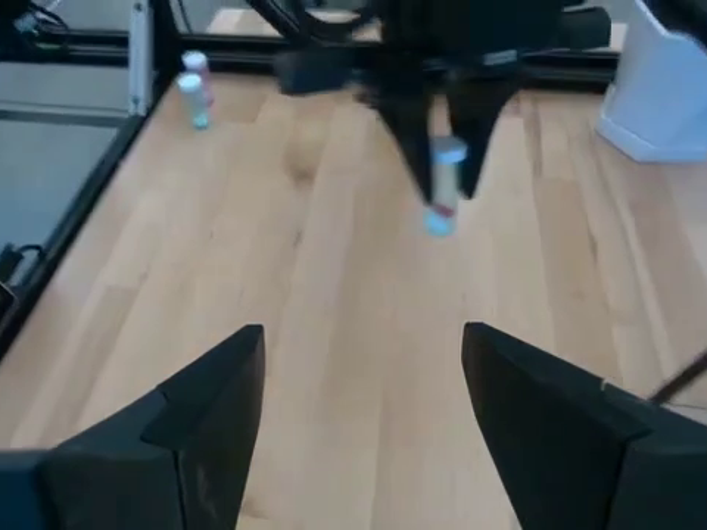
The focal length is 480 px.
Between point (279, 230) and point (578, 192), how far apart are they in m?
0.322

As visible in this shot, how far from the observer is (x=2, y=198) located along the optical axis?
1.688 meters

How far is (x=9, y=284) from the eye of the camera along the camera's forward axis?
1.432ft

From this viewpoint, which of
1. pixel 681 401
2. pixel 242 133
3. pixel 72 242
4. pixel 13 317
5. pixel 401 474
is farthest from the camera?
pixel 242 133

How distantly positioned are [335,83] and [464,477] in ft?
0.923

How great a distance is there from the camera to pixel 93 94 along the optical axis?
2.090 m

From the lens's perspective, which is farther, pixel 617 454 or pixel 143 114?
pixel 143 114

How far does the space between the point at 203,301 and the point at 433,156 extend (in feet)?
0.852

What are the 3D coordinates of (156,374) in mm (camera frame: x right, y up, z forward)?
(-166, -92, 394)

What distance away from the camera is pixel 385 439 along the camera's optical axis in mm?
364

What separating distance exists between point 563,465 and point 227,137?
573 mm

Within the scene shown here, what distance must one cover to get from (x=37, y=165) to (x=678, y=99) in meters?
2.047

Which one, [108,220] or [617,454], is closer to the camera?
[617,454]

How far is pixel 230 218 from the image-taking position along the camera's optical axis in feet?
1.647

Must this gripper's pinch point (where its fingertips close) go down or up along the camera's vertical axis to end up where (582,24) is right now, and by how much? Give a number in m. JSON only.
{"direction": "up", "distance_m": 0.147}

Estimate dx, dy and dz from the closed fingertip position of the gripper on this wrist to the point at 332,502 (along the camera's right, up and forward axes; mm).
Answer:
(-20, -149, 227)

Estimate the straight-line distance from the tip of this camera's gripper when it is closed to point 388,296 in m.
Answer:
0.333

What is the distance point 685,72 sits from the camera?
0.468m

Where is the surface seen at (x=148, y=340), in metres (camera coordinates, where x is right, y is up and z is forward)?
(-0.182, -0.067, 0.413)

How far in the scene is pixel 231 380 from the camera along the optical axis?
2.94 inches

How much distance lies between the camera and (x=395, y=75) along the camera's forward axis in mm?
244

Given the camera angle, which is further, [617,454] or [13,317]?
[13,317]

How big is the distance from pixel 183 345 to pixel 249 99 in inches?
14.44

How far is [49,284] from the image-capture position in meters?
0.452

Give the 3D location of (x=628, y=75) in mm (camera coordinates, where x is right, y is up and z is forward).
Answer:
(292, 202, 522)

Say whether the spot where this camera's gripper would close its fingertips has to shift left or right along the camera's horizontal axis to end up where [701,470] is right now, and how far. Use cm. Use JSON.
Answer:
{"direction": "right", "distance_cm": 3.2}

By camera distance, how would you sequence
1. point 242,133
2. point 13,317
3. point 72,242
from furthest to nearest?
point 242,133 → point 72,242 → point 13,317
